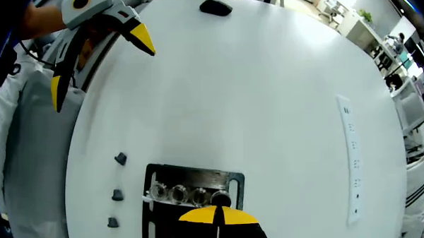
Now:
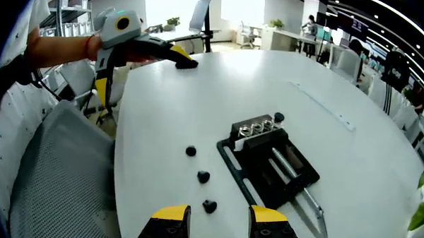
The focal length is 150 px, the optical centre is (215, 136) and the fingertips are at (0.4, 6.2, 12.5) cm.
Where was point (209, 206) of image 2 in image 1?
[111, 222]
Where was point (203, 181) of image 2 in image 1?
[116, 199]
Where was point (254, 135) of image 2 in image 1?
[167, 200]
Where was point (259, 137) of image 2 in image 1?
[170, 206]
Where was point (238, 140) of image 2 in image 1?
[148, 196]
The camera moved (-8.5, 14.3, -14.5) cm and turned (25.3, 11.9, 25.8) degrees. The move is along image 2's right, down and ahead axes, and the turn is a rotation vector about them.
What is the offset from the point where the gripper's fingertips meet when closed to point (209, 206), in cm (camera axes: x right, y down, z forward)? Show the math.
In image 1: (111, 222)
Lens distortion: too large to triangulate
Depth by eye: about 18.4 cm
Right of the camera: about -0.7 cm
Down from the camera: about 9.3 cm
Offset = (right, down, depth) - fingertips = (-0.7, 9.3, 18.4) - (0.4, 6.2, 12.5) = (-1.1, 3.1, 5.9) cm
Would closing now pinch that exact spot? no
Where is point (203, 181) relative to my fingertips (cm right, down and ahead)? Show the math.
In image 1: (116, 199)
Lens distortion: too large to triangulate
Depth by eye: about 21.7 cm
Right of the camera: about -1.8 cm
Down from the camera: about 6.7 cm
Offset = (right, down, depth) - fingertips = (-1.8, 6.7, 21.7) - (0.4, 6.2, 12.5) = (-2.2, 0.5, 9.2) cm
Would closing now pinch that exact spot? no
